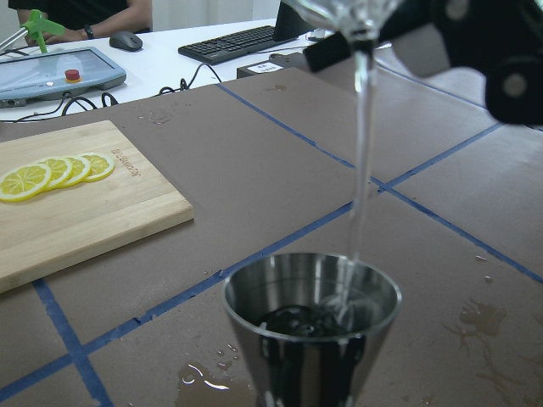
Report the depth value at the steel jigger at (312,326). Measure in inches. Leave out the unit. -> 5.3
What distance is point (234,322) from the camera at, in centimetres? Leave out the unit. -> 12.9
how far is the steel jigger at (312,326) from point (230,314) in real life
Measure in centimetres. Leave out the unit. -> 2.9
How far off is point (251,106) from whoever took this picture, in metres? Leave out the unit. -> 0.682
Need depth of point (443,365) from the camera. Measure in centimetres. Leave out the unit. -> 31.8
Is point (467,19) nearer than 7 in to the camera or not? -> yes
